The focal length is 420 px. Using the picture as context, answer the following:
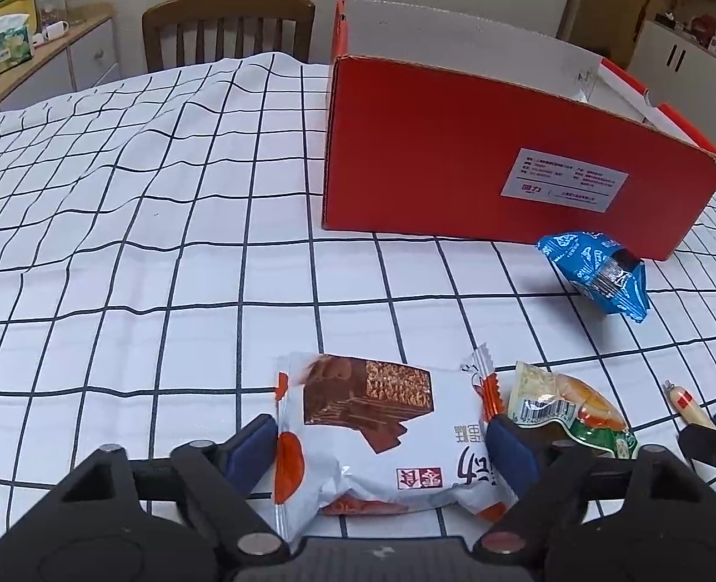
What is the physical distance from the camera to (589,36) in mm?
2184

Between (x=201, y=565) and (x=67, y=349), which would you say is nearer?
(x=201, y=565)

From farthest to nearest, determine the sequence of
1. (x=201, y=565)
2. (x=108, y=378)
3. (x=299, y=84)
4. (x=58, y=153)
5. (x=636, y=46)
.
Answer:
(x=636, y=46) > (x=299, y=84) > (x=58, y=153) > (x=108, y=378) > (x=201, y=565)

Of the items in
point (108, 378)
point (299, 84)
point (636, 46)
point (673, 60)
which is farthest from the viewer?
point (636, 46)

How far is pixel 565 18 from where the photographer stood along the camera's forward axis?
2159mm

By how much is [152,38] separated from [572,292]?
107.1 cm

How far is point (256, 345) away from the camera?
183 millimetres

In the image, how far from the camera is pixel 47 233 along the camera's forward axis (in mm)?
220

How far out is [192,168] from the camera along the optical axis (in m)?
0.275

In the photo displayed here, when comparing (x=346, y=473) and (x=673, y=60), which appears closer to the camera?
(x=346, y=473)

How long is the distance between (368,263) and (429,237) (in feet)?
0.149

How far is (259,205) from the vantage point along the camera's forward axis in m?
0.252

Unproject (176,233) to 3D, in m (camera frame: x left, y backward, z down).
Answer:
(0.107, -0.228, -0.035)

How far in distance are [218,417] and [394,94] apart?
0.521 feet

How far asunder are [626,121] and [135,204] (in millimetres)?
296

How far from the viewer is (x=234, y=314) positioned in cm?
19.3

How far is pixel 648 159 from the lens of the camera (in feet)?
0.633

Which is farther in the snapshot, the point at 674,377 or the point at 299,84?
the point at 299,84

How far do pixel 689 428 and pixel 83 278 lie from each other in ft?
1.099

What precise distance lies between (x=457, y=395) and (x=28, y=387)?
0.197 meters

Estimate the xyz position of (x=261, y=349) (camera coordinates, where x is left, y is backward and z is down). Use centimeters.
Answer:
(4.4, -18.2, 2.6)

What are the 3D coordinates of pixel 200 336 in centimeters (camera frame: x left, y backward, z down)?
(7.3, -18.3, 2.0)

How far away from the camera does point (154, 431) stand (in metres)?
0.149
